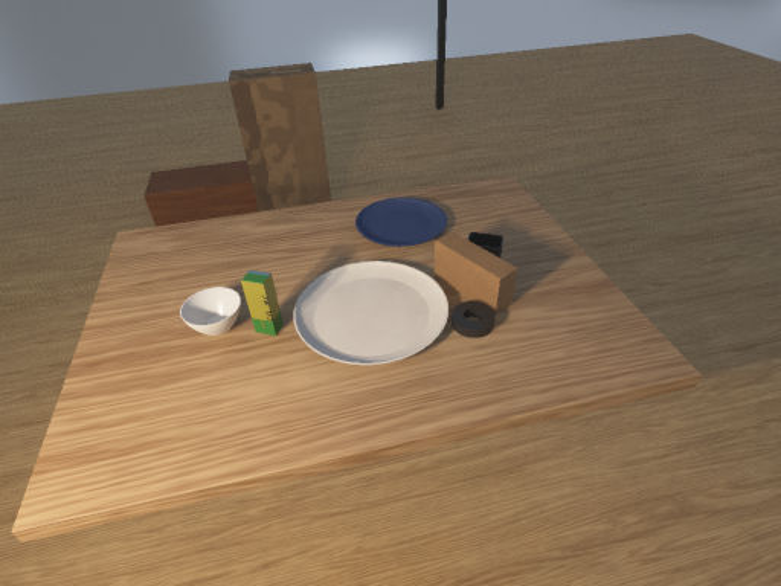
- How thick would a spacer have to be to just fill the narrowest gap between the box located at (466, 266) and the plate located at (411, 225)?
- 0.078 metres
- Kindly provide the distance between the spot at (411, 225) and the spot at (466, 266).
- 0.258 metres
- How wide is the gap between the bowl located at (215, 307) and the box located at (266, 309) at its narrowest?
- 0.023 metres
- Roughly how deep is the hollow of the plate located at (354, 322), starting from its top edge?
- 0.016 metres
